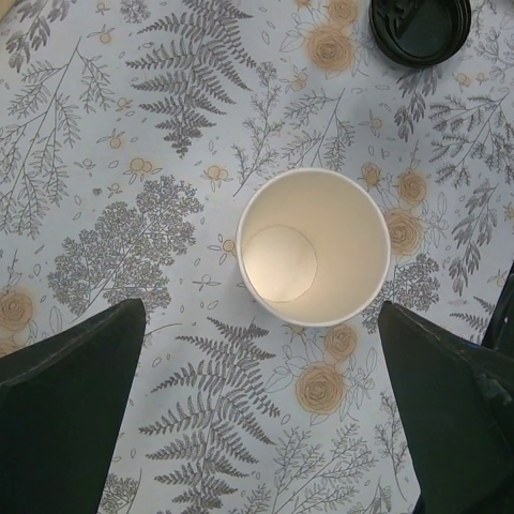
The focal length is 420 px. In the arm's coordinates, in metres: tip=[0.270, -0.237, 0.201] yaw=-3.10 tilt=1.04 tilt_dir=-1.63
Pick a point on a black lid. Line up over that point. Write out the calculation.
Black lid: pixel (420, 32)
Spot straight below the gripper: (224, 318)
Gap right in the image ≈ 0.165 m
Gap up in the image ≈ 0.252 m
Image right, in the arm's axes = (cos(yaw), sin(yaw)) = (cos(-3.10), sin(-3.10)) = (-0.999, -0.042)
Image up, in the arm's axes = (-sin(yaw), cos(yaw)) = (0.042, -0.999)
Move = gap right × image right + gap up × image up = 0.165 × (-0.999, -0.042) + 0.252 × (0.042, -0.999) = (-0.154, -0.259) m
Goal = tip + move = (0.270, -0.237) + (-0.154, -0.259) = (0.116, -0.496) m
Distance to move = √((-0.154)² + (-0.259)²) = 0.301 m
Lined up already (within 0.02 m)? 0.301 ≥ 0.02, so no
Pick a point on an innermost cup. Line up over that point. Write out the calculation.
Innermost cup: pixel (280, 259)
Spot straight below the gripper: (224, 318)
Gap right in the image ≈ 0.043 m
Gap up in the image ≈ 0.047 m
Image right, in the arm's axes = (cos(yaw), sin(yaw)) = (cos(-3.10), sin(-3.10)) = (-0.999, -0.042)
Image up, in the arm's axes = (-sin(yaw), cos(yaw)) = (0.042, -0.999)
Move = gap right × image right + gap up × image up = 0.043 × (-0.999, -0.042) + 0.047 × (0.042, -0.999) = (-0.041, -0.049) m
Goal = tip + move = (0.270, -0.237) + (-0.041, -0.049) = (0.229, -0.286) m
Distance to move = √((-0.041)² + (-0.049)²) = 0.064 m
Lined up already (within 0.02 m)? 0.064 ≥ 0.02, so no
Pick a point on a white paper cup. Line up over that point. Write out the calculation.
White paper cup: pixel (313, 241)
Spot straight below the gripper: (224, 318)
Gap right in the image ≈ 0.068 m
Gap up in the image ≈ 0.061 m
Image right, in the arm's axes = (cos(yaw), sin(yaw)) = (cos(-3.10), sin(-3.10)) = (-0.999, -0.042)
Image up, in the arm's axes = (-sin(yaw), cos(yaw)) = (0.042, -0.999)
Move = gap right × image right + gap up × image up = 0.068 × (-0.999, -0.042) + 0.061 × (0.042, -0.999) = (-0.065, -0.064) m
Goal = tip + move = (0.270, -0.237) + (-0.065, -0.064) = (0.205, -0.301) m
Distance to move = √((-0.065)² + (-0.064)²) = 0.091 m
Lined up already (within 0.02 m)? 0.091 ≥ 0.02, so no
